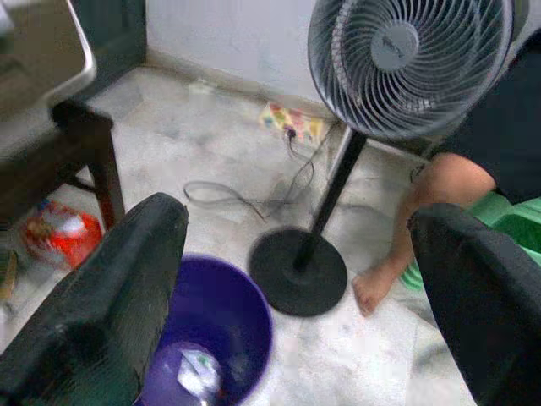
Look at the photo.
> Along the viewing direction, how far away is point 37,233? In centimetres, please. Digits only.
79.6
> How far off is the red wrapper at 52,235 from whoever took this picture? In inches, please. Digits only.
31.4
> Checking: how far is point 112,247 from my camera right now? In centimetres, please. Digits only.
6.8
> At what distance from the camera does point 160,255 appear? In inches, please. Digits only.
3.1
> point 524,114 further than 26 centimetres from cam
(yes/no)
Yes.
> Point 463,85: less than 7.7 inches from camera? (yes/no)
No.
